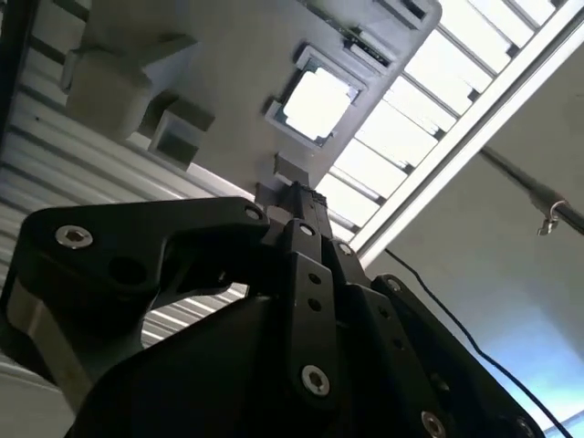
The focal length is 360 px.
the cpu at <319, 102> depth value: 28.0 cm
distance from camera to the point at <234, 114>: 29.8 cm
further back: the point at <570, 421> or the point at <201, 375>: The point at <570, 421>
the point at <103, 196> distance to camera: 34.5 cm
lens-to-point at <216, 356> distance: 6.7 cm
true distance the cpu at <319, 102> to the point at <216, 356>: 24.4 cm
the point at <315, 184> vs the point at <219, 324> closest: The point at <219, 324>
